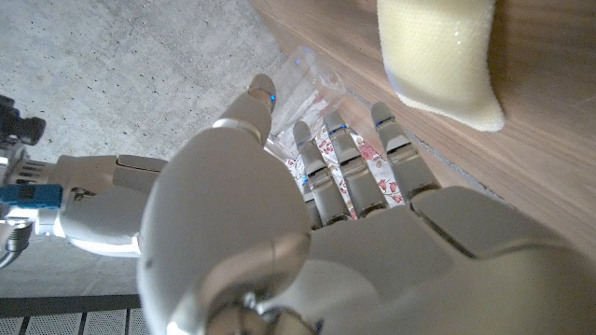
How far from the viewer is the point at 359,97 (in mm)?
383

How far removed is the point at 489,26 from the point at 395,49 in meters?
0.054

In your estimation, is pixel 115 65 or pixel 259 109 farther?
pixel 115 65

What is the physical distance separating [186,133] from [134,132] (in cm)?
16.2

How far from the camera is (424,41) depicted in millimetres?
126

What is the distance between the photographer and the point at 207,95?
2.503ft

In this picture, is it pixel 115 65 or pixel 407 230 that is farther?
pixel 115 65

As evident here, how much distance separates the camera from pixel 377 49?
0.219m

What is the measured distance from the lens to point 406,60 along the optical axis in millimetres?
147

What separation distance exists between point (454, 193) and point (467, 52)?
0.086 metres

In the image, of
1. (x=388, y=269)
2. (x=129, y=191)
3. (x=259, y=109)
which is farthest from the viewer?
(x=129, y=191)

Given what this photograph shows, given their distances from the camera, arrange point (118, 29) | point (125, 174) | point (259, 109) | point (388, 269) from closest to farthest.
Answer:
1. point (388, 269)
2. point (259, 109)
3. point (125, 174)
4. point (118, 29)

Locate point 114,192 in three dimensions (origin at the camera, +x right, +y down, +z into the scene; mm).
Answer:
(-131, 17, 145)

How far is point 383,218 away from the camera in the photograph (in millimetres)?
64

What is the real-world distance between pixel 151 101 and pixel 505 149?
2.829ft

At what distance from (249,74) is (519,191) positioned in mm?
785

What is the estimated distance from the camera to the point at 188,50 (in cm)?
66.1

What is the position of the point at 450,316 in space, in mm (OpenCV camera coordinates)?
(33, 30, 45)

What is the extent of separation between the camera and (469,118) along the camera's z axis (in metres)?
0.143

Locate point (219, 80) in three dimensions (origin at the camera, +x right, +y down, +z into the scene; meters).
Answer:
(-0.284, -0.287, 0.752)

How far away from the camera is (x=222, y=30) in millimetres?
670

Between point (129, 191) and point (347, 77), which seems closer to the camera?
point (129, 191)

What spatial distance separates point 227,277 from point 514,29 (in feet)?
0.510
